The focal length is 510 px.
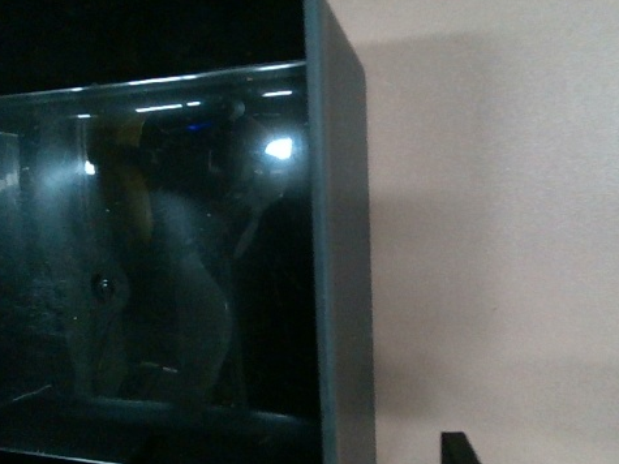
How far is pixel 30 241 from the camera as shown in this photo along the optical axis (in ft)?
1.03

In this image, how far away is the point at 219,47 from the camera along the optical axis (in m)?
0.21

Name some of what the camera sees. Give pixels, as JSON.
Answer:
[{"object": "box wall", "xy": [344, 338]}]

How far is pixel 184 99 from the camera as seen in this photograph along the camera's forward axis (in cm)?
27.0

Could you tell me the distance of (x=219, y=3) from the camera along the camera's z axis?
16.7cm

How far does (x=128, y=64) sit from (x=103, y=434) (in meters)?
0.21

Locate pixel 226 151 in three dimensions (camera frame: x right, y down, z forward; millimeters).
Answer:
(-42, -41, 265)

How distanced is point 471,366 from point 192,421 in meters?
0.16

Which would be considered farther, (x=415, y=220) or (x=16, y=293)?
(x=16, y=293)

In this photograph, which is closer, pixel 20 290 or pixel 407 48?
pixel 407 48

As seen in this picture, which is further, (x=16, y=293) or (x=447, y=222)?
(x=16, y=293)

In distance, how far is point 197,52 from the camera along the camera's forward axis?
0.732 ft

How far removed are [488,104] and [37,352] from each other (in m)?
0.30

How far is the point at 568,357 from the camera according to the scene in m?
0.23

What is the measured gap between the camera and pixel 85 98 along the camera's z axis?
0.953ft

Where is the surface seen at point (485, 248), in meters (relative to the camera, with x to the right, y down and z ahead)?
(0.083, 0.008, 0.233)

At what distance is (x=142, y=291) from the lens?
29.2 centimetres

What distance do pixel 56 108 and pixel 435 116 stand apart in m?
0.21
